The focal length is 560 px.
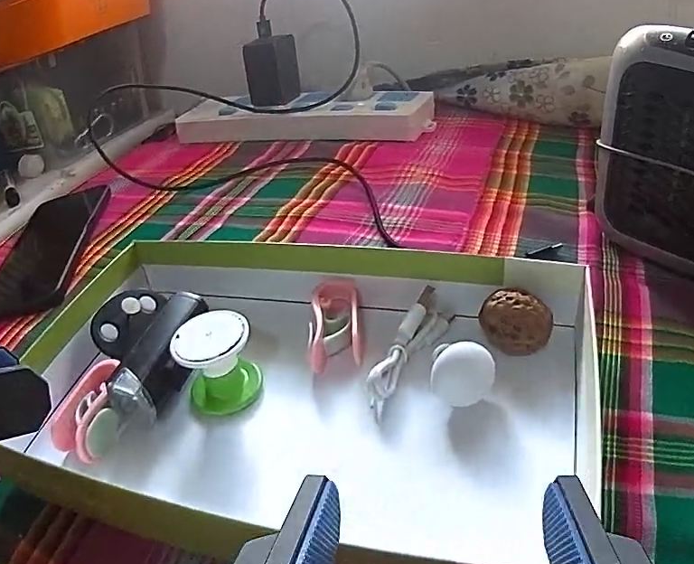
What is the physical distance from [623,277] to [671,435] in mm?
112

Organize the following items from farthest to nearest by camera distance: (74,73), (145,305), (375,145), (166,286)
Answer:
(74,73)
(375,145)
(166,286)
(145,305)

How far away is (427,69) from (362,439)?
451 mm

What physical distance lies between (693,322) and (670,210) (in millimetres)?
60

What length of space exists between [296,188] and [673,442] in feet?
1.00

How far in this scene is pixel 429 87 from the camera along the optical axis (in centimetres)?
54.2

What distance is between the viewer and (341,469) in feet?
0.65

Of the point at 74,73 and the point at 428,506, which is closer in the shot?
the point at 428,506

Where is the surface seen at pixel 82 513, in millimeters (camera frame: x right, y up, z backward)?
(-108, -86, -189)

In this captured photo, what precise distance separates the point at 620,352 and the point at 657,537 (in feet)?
0.32

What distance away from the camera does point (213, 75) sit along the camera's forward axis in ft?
2.13

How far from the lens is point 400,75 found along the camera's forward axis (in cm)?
56.3

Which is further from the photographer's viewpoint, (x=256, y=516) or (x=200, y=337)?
(x=200, y=337)

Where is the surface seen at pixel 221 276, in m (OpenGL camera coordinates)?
(-0.066, 0.004, -0.289)

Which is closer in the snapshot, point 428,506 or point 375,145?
point 428,506

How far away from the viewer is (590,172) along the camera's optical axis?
39.3 cm

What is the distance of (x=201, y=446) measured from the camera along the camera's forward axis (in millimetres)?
214

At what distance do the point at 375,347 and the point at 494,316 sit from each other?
0.184 ft

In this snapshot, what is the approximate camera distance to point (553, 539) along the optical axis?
9.8cm

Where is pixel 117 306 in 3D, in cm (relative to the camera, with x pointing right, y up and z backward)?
(-11.7, -1.0, -26.5)

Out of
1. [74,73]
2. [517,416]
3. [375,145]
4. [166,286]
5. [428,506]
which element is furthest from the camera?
[74,73]

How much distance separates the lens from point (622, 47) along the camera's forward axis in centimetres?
24.6

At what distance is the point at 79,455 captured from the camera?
202 millimetres
